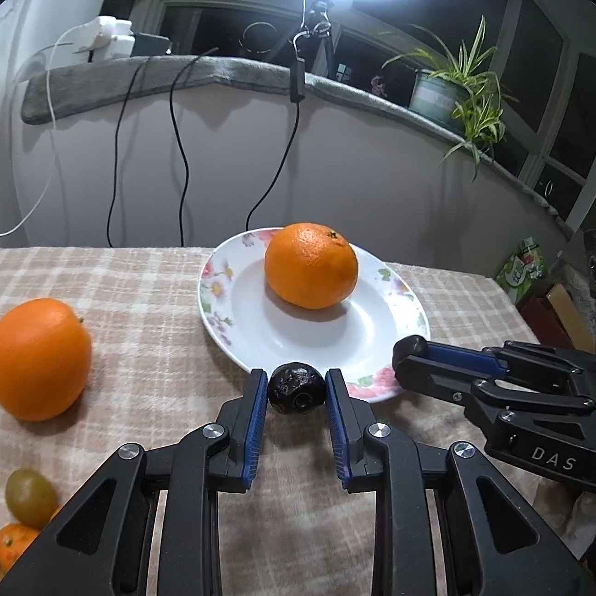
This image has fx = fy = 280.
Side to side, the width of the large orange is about 7.2 cm.
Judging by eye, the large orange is 19.1 cm from the camera.
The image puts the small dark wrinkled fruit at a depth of 11.4 cm.
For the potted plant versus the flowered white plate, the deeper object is the potted plant.
